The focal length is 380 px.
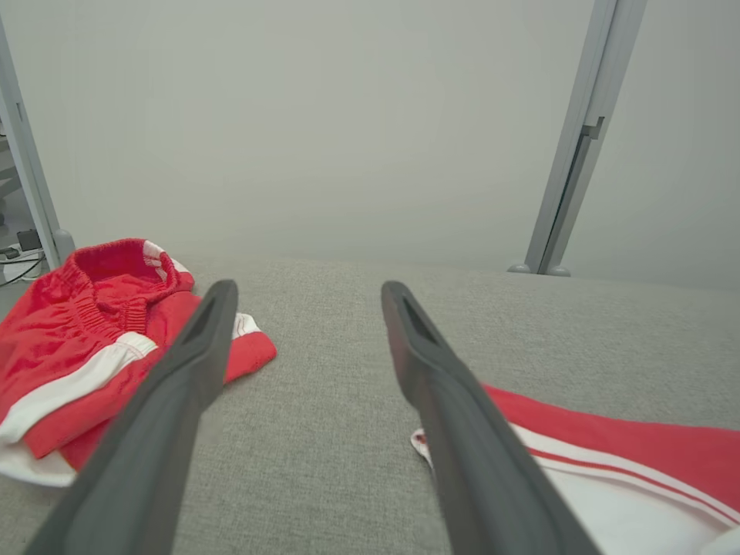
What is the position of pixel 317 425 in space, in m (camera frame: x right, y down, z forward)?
(-0.031, 0.089, 0.227)

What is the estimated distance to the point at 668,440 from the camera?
0.23 m

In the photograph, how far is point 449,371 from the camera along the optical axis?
3.09 inches

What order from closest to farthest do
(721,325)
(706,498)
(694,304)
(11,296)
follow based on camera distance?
(706,498) → (721,325) → (694,304) → (11,296)

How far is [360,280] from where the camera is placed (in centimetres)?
39.8

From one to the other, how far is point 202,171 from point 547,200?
62.3cm

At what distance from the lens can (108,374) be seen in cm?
19.0

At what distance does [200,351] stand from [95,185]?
84.0cm

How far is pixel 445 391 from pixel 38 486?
23.6cm

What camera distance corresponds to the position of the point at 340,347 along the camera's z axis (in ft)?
0.96

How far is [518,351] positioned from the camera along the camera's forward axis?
0.30 metres

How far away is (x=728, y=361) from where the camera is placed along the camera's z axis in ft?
1.02

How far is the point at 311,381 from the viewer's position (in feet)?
0.85

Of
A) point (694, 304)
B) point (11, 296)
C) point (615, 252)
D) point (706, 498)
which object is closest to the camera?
point (706, 498)

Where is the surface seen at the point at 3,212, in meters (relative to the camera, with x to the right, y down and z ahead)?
(-1.545, -0.275, 1.374)

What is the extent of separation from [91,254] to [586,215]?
2.412 feet

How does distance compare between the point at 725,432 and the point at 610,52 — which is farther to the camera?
the point at 610,52

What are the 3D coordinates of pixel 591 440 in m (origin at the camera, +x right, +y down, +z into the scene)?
(0.125, 0.092, 0.229)

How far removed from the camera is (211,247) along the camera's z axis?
2.479 ft

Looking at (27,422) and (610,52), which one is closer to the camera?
(27,422)

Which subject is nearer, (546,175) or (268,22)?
(268,22)

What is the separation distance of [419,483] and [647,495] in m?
0.12

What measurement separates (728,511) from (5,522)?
0.36 meters
